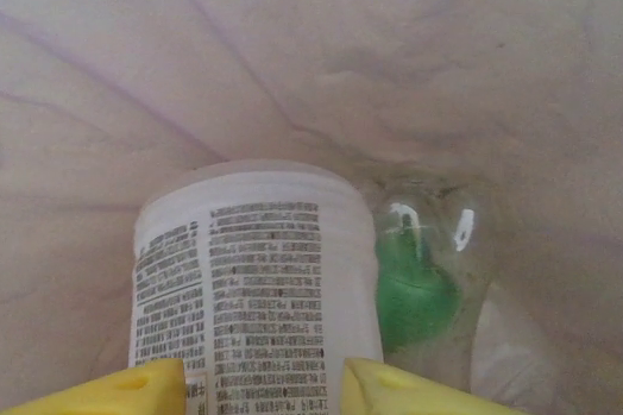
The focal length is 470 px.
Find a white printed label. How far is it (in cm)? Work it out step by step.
Location: (253, 287)
Opposite edges: (131, 360), (322, 349)
Apparent span = sqrt((322 - 131)^2 + (360 - 349)^2) = 191 px
Physical span: about 4.1 cm
Depth = focal length * physical span / apparent span = 470 * 4.1 / 191 = 10.1 cm
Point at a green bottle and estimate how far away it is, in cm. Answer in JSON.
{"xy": [416, 287], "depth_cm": 16.1}
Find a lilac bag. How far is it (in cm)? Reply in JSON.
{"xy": [117, 73], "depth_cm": 11.3}
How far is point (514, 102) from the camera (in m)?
0.125
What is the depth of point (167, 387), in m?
0.079
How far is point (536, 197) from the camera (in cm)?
15.5
